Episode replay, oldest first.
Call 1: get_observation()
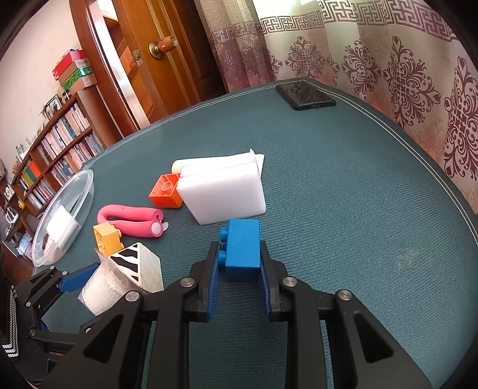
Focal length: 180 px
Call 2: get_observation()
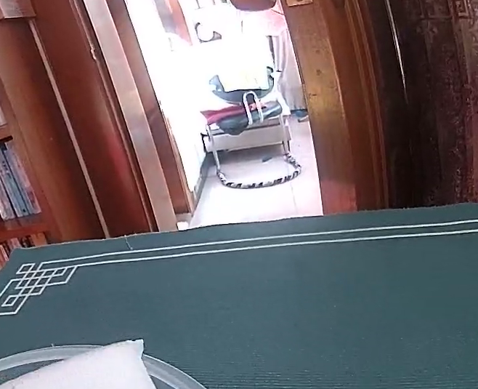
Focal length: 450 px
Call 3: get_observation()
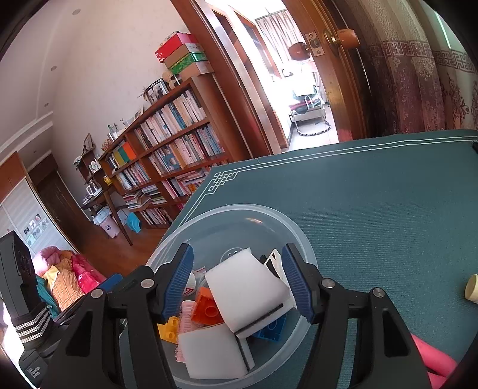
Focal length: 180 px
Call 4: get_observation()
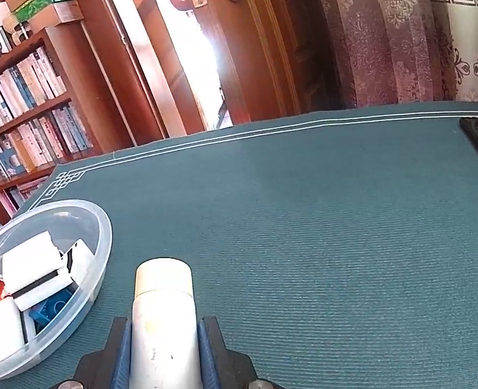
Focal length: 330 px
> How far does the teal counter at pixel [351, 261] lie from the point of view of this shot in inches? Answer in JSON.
{"value_in": 8.4}
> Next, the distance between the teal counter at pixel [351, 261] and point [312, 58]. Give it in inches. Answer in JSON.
{"value_in": 27.1}
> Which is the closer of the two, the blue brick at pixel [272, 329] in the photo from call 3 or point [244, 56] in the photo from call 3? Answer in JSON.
{"value": "blue brick at pixel [272, 329] in the photo from call 3"}
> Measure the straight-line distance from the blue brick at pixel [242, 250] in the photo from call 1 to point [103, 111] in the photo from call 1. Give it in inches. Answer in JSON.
{"value_in": 53.8}
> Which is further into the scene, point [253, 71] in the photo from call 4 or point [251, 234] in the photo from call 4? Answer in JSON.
{"value": "point [253, 71] in the photo from call 4"}
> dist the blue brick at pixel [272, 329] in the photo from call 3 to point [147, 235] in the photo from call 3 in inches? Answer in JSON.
{"value_in": 85.7}
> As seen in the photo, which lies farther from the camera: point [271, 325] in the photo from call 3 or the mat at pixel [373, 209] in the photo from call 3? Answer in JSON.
{"value": "mat at pixel [373, 209] in the photo from call 3"}
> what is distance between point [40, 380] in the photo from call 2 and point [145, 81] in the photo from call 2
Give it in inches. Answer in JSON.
{"value_in": 84.0}
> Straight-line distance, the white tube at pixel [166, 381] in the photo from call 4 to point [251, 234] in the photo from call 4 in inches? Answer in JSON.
{"value_in": 7.0}
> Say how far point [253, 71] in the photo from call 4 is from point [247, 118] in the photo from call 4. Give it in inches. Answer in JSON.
{"value_in": 3.4}
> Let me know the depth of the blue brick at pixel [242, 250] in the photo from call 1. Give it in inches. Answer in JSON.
{"value_in": 3.9}
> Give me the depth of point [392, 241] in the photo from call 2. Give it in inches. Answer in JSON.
{"value_in": 13.7}
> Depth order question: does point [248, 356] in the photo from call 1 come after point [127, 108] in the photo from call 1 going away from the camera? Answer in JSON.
{"value": false}
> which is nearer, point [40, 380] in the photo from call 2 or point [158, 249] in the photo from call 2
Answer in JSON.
{"value": "point [40, 380] in the photo from call 2"}
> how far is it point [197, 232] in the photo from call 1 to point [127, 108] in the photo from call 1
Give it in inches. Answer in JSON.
{"value_in": 51.5}
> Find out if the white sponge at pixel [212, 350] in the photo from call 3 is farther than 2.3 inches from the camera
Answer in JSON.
{"value": true}
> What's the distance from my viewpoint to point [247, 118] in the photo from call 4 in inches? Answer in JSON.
{"value_in": 20.2}
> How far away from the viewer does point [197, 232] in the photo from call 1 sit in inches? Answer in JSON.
{"value_in": 6.1}
